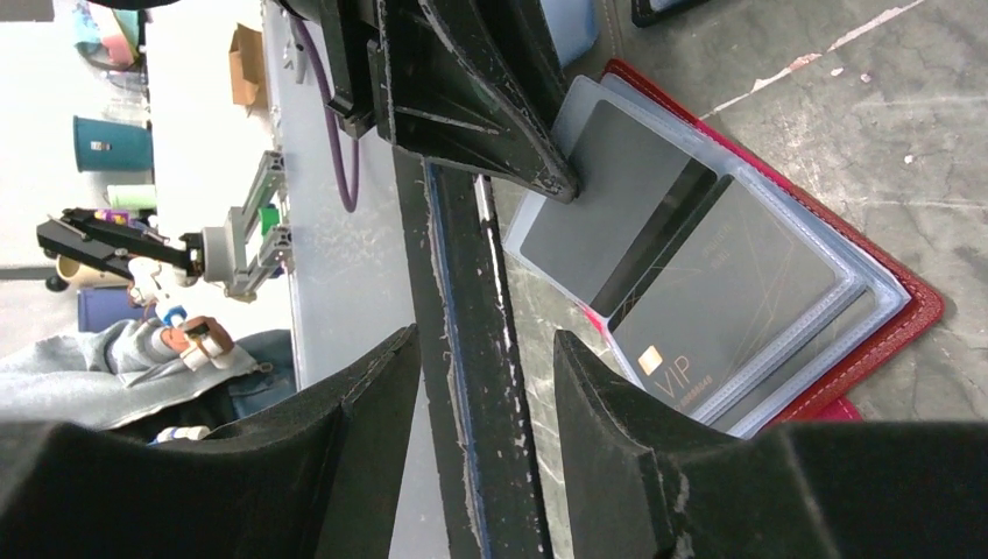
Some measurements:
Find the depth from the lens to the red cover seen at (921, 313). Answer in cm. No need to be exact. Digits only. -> 14
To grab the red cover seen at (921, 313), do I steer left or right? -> right
